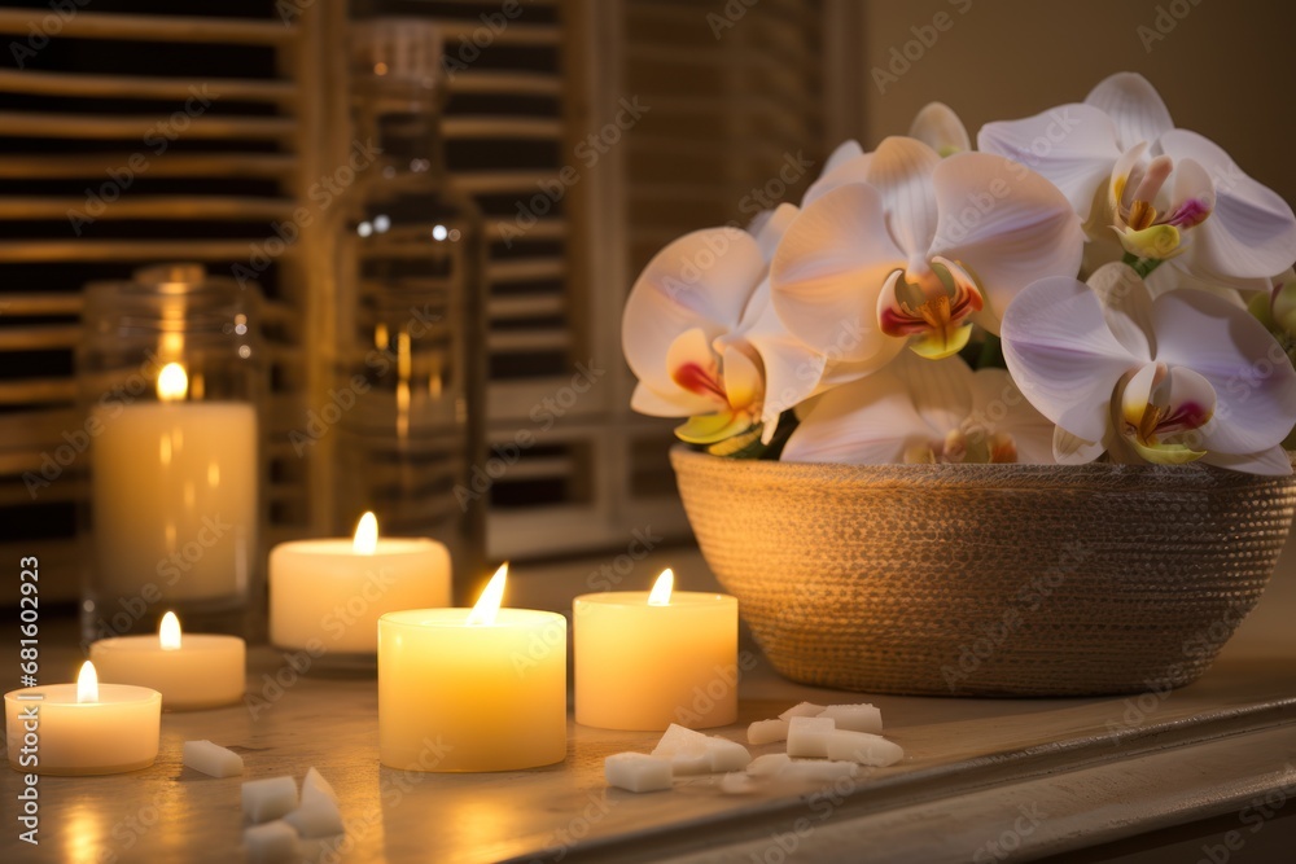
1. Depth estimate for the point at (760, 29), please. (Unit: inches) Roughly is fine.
roughly 55 in
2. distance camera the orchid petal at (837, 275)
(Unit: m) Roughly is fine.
roughly 0.77 m
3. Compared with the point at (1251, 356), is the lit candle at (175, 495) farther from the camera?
yes
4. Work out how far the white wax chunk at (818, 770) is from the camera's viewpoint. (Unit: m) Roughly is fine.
roughly 0.69 m
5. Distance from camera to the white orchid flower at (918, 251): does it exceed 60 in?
no
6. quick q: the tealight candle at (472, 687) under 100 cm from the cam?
yes
